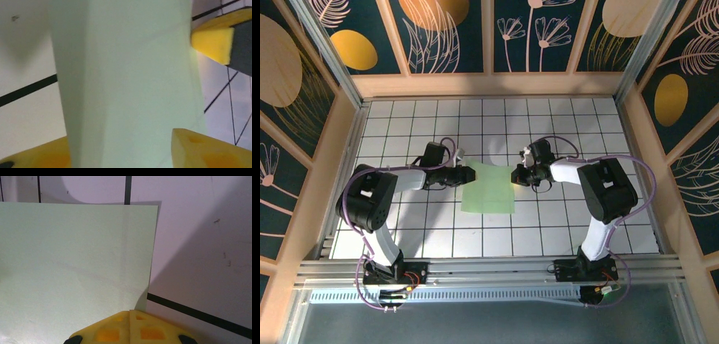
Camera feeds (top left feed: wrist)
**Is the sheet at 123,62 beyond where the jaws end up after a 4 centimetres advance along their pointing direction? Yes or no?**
yes

